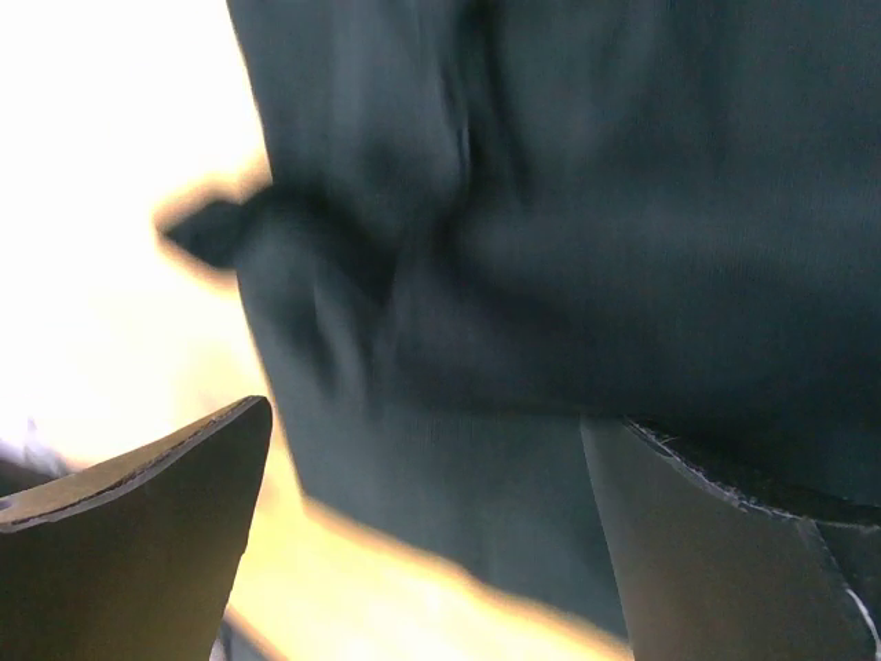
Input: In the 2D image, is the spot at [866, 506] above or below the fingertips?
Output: below
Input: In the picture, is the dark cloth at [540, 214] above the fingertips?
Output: yes
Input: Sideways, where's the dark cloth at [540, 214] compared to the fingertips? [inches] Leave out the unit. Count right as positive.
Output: +1.3
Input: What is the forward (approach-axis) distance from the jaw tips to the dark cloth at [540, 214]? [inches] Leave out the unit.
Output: 1.7
